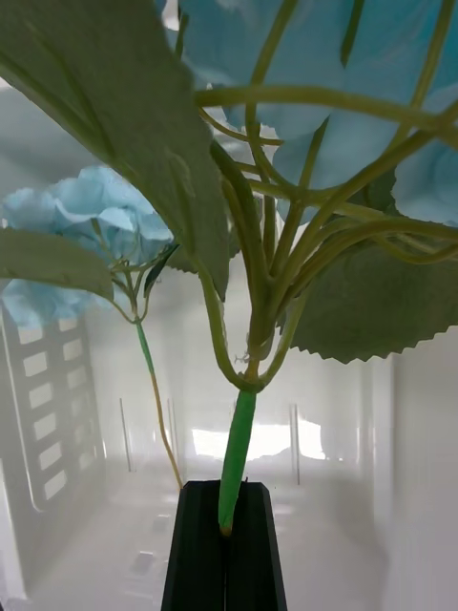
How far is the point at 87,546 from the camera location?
1.023 feet

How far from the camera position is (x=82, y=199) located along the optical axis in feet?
0.66

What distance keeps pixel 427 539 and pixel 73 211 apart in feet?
1.20

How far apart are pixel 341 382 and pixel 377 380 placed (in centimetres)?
2.7

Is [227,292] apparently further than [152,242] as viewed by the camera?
Yes

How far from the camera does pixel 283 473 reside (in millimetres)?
316

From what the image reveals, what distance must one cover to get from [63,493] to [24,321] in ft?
0.50

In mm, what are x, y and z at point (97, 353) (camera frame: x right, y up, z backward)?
(-117, -43, -338)

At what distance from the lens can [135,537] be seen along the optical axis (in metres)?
0.32

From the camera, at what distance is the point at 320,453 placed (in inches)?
12.05

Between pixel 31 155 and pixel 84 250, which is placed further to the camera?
pixel 31 155

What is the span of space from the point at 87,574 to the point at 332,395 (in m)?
0.24

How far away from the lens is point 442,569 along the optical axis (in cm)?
30.8

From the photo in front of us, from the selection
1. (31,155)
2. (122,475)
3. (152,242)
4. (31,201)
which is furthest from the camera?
(122,475)

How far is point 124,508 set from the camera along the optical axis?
34.9 cm

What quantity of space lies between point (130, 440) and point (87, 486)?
53mm

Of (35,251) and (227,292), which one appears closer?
(35,251)

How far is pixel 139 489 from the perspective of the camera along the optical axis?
35.3cm

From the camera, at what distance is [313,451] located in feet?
1.01

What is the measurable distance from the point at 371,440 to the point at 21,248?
267 mm

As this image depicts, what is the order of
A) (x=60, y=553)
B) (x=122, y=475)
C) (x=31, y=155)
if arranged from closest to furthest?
(x=31, y=155) → (x=60, y=553) → (x=122, y=475)

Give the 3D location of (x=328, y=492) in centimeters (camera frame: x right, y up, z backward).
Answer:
(8.5, -15.5, -30.9)

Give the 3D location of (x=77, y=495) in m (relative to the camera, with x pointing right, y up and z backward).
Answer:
(-0.129, -0.164, -0.322)
